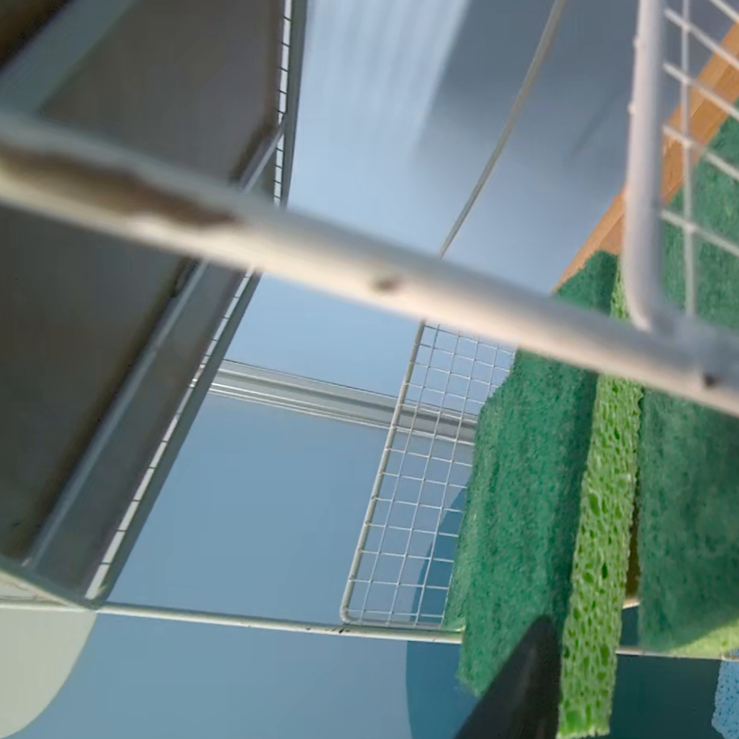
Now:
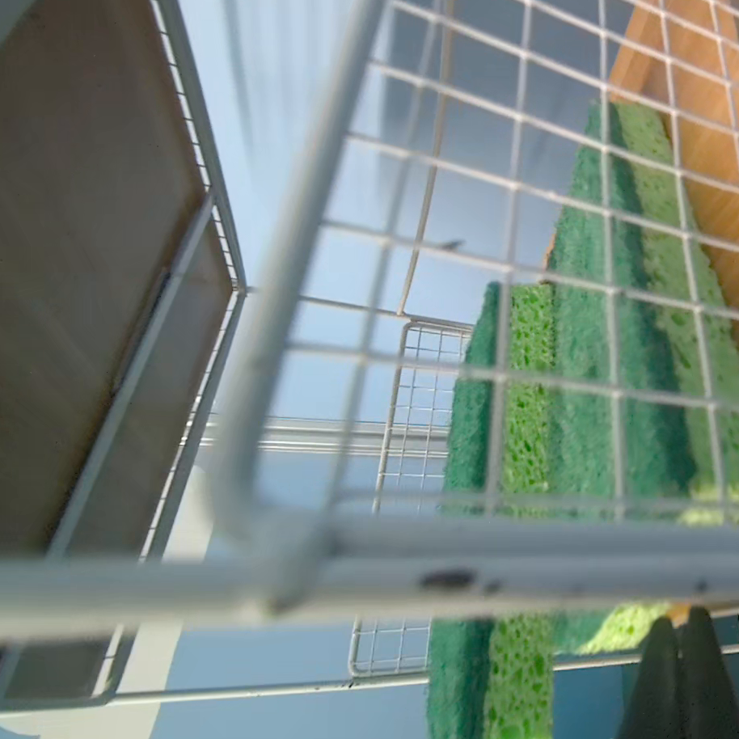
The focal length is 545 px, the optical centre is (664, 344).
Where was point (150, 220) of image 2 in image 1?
[231, 132]
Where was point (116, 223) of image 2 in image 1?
[209, 126]
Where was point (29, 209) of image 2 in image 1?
[157, 93]
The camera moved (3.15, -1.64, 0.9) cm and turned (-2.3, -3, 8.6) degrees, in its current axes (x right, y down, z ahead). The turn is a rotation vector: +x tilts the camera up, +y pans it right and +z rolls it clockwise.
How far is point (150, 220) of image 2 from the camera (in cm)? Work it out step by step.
Match in image 1: (231, 132)
Lens distortion: small, but non-square pixels can throw off triangulation
Depth ≈ 21.7 cm
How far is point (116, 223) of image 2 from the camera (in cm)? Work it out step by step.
Match in image 1: (209, 126)
Lens distortion: small, but non-square pixels can throw off triangulation
Depth ≈ 19.2 cm
